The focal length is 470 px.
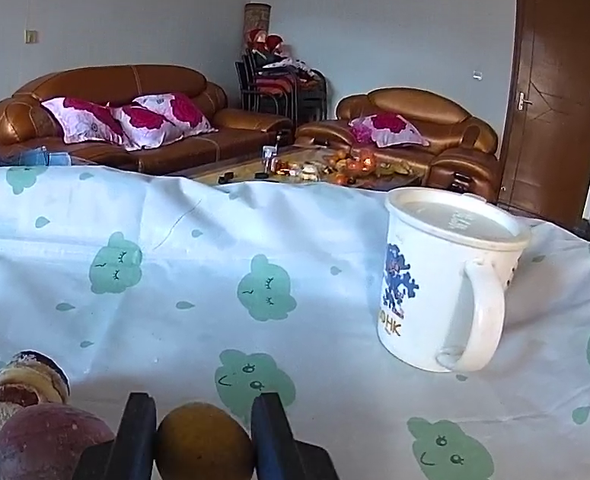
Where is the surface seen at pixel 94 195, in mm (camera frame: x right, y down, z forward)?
(-173, -42, 383)

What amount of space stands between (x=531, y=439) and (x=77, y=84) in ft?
9.743

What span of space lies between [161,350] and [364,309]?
0.517ft

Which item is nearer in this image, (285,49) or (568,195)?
(568,195)

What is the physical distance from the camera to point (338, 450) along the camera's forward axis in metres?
0.212

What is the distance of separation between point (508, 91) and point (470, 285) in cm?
400.8

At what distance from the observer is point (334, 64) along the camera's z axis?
4.177 m

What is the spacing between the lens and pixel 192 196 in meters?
0.399

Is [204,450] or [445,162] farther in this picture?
[445,162]

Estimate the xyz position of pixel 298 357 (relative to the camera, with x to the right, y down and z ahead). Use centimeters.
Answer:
(0.3, 7.2, 28.2)

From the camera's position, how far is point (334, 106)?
4.254 m

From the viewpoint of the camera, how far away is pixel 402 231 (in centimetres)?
27.4

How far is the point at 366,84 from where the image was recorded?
4.103m

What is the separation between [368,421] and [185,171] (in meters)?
2.380

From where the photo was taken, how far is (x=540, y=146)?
11.851 ft

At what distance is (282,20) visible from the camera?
167.87 inches

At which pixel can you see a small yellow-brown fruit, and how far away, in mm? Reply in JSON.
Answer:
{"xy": [206, 452], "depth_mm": 100}

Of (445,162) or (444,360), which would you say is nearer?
(444,360)
